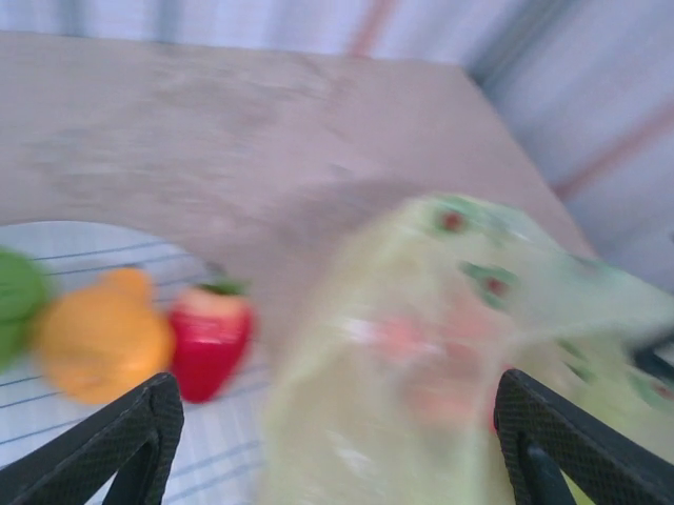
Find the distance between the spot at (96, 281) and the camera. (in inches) Roughly 11.4 inches.
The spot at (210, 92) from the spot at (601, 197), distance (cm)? Roughly 60.3 centimetres.
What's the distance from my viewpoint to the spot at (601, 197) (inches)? Roughly 25.4 inches.
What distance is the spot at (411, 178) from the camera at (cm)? Roughly 50.4 centimetres.
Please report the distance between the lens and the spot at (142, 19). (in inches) Roughly 16.0 inches.
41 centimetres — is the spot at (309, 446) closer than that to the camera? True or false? True.
